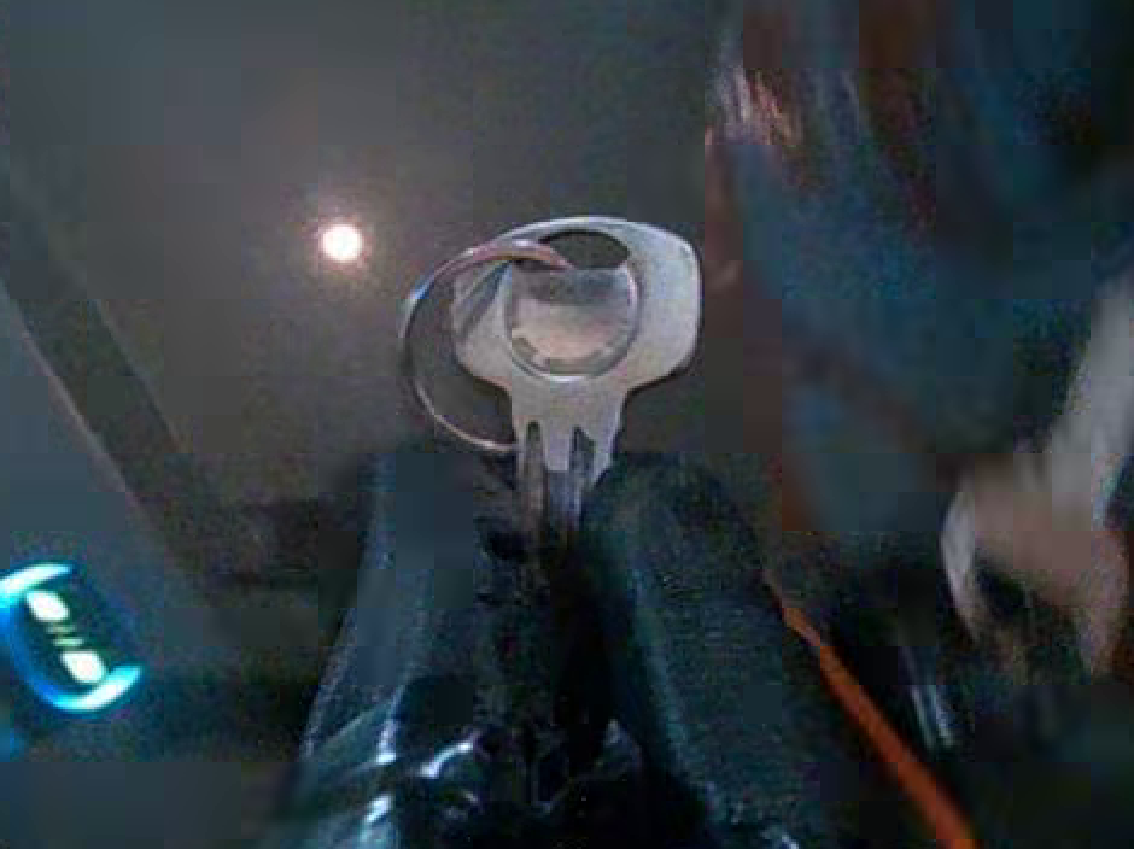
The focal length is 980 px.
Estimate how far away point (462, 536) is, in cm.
7.6
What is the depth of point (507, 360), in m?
0.107
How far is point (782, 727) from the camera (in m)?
0.061
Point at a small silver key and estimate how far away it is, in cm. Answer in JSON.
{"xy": [565, 341], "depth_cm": 10.8}
